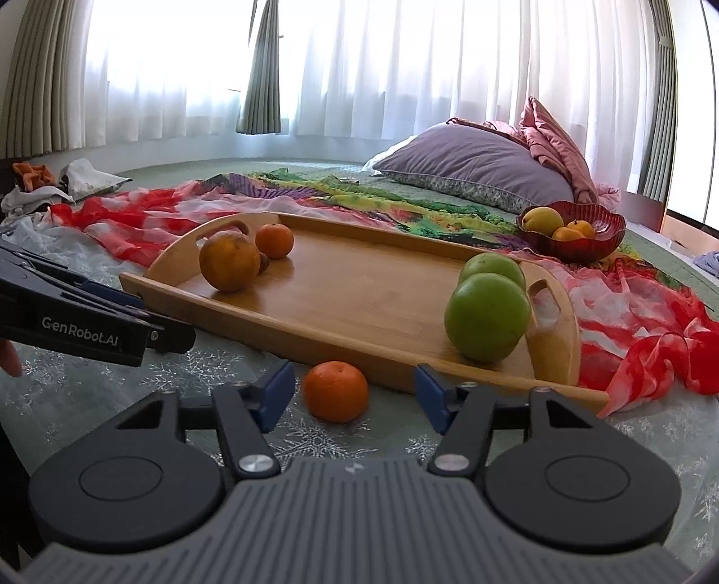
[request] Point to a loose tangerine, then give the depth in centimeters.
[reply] (336, 391), 16 cm
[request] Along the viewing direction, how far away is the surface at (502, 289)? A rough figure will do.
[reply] 19 cm.
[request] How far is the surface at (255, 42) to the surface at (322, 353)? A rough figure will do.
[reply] 190 cm.
